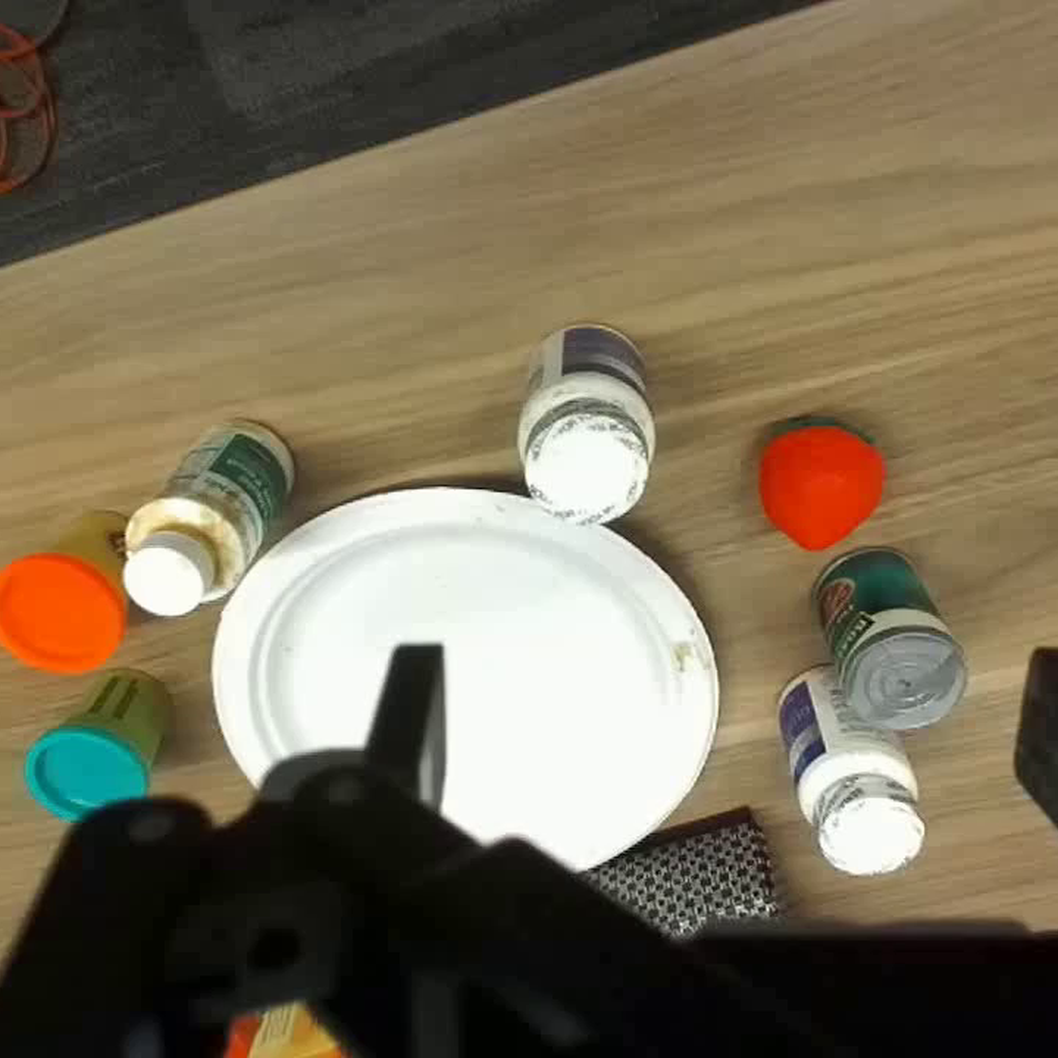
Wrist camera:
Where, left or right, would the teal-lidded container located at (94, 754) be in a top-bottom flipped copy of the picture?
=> left
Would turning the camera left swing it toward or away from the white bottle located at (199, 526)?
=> toward
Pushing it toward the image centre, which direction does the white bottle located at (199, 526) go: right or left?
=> right
